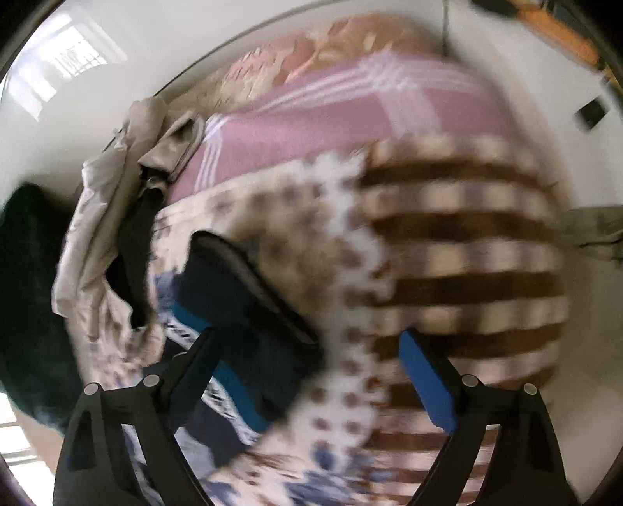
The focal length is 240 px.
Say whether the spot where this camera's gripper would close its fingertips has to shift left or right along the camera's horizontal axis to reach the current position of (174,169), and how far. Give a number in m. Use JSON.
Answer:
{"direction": "left", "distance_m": 0.137}

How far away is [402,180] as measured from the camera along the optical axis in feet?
0.365

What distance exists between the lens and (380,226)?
0.113 metres

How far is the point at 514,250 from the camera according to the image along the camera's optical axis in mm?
81

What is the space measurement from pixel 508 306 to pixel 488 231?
0.118 ft

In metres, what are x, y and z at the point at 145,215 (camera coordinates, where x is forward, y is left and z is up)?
(0.211, 0.175, 0.050)

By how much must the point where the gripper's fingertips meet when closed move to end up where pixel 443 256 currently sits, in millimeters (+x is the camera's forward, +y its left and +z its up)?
(-31, -60, 39)

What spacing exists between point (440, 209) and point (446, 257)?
23 millimetres

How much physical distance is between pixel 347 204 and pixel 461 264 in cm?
6.4

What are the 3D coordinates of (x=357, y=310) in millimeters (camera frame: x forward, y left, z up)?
(115, -23, -23)

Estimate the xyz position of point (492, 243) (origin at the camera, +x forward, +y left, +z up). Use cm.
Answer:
(8.7, -8.4, 0.9)

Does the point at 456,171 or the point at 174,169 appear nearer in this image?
the point at 456,171

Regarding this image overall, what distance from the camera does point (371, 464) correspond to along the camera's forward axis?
94mm

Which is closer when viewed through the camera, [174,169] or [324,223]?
[324,223]

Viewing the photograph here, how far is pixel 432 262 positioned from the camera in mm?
100

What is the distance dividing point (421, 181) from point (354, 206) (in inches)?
1.47

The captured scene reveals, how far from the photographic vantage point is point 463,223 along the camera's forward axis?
95mm

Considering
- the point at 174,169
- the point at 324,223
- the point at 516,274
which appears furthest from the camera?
the point at 174,169

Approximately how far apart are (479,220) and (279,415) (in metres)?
0.149

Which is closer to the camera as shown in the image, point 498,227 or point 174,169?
point 498,227

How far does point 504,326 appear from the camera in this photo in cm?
7.8

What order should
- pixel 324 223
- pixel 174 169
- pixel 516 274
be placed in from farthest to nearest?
pixel 174 169 → pixel 324 223 → pixel 516 274

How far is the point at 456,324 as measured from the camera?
0.297 ft

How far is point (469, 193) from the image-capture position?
0.311ft

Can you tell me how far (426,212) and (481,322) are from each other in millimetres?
57

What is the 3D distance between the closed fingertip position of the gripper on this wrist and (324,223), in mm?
58
